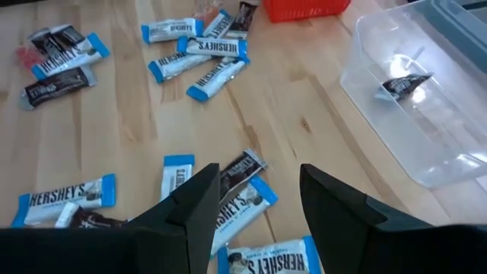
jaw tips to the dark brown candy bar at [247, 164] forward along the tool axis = 14.0 centimeters
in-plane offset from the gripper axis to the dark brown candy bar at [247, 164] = 0.6 centimeters to the left / 6.6 centimeters down
